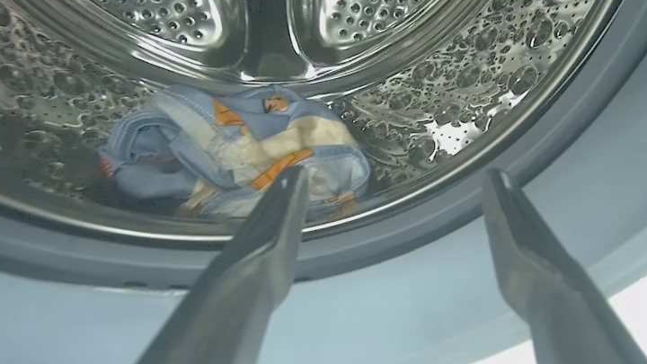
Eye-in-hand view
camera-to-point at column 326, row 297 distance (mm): 230
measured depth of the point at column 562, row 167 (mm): 156
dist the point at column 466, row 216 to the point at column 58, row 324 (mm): 187
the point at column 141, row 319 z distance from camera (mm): 232
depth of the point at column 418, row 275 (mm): 214
